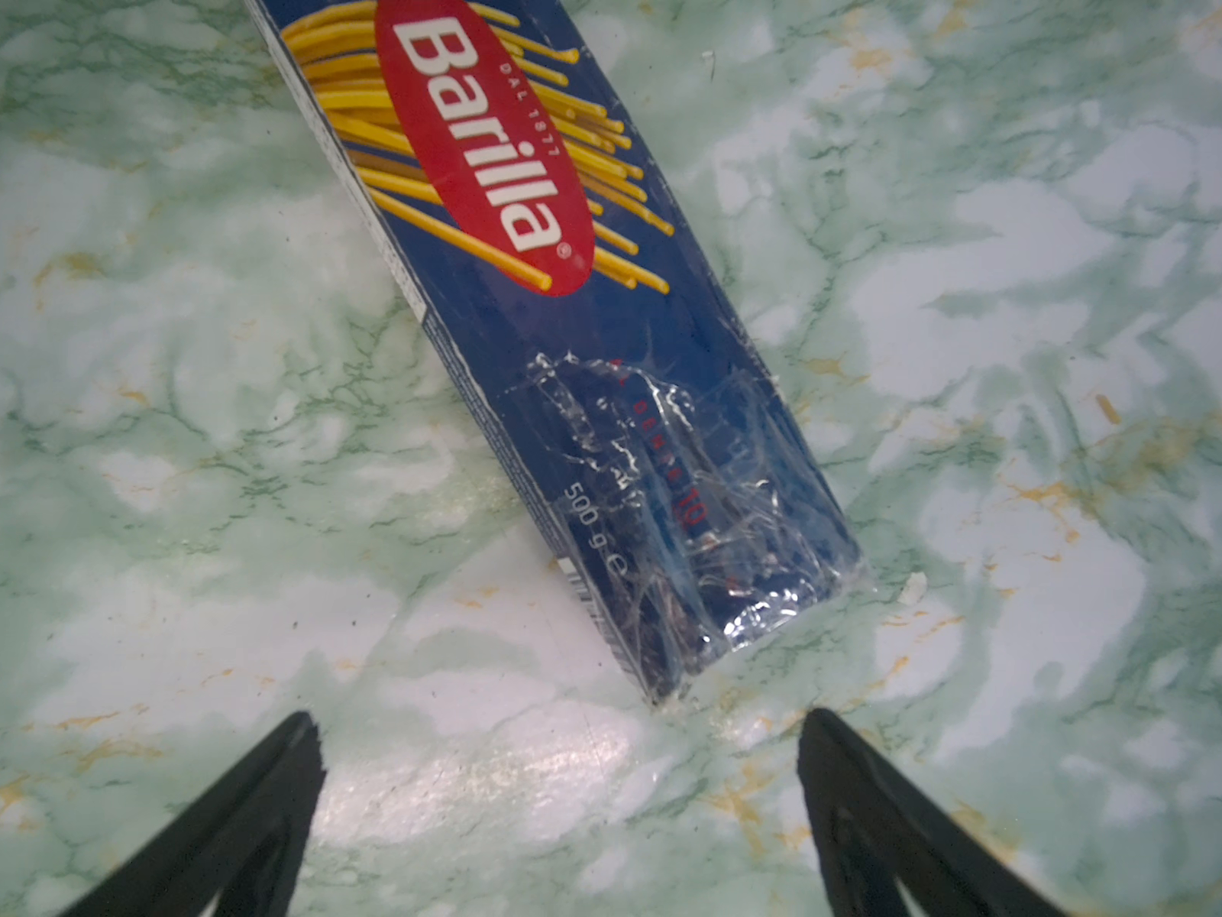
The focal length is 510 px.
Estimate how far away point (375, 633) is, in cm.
15.6
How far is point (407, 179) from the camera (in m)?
0.121
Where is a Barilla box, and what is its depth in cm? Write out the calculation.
Location: (483, 147)
Edges: (441, 357), (684, 222)
Size in pixels = sqrt((684 - 441)**2 + (357 - 222)**2) = 278 px
Actual size ~ 6.9 cm
Distance from the camera = focal length * actual size / size in pixels = 510 * 6.9 / 278 = 12.7 cm
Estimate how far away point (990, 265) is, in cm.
16.4
